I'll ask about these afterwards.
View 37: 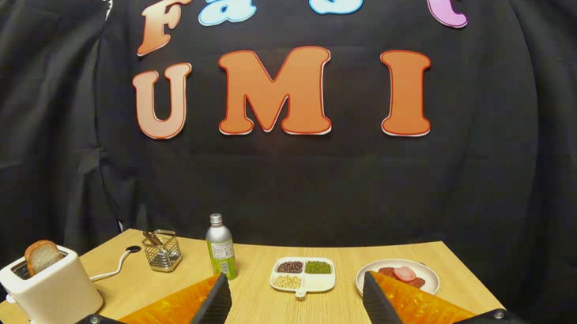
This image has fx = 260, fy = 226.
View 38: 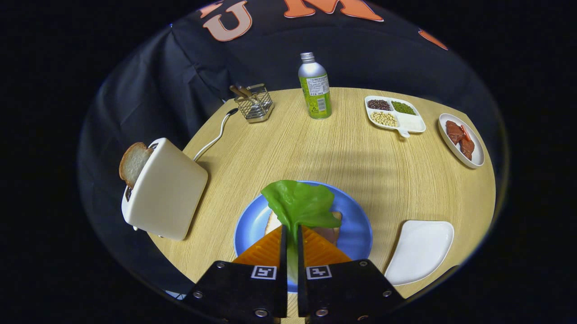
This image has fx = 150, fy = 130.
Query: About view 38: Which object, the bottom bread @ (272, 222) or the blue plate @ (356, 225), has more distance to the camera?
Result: The bottom bread
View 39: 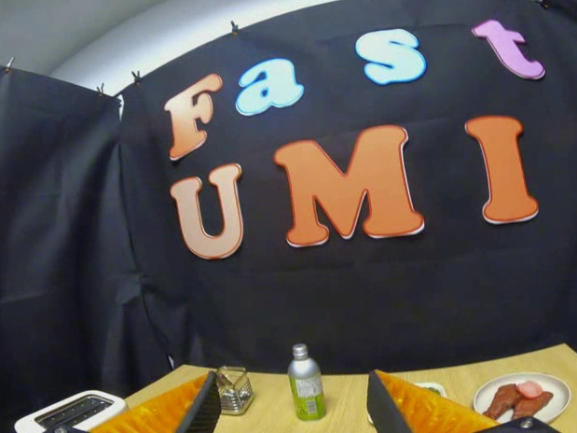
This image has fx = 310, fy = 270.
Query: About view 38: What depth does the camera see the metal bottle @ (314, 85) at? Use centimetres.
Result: 27.3cm
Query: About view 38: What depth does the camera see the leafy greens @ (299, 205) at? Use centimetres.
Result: 15.6cm
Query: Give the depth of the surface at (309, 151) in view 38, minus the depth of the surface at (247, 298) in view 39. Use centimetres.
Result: -62.2cm
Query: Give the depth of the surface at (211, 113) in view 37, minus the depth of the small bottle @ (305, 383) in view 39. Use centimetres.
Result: 37.4cm
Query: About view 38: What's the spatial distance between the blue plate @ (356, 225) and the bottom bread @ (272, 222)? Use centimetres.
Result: 12.6cm
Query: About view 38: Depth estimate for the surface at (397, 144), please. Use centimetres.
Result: 26.2cm
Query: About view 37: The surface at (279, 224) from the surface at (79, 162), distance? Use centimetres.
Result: 97.1cm
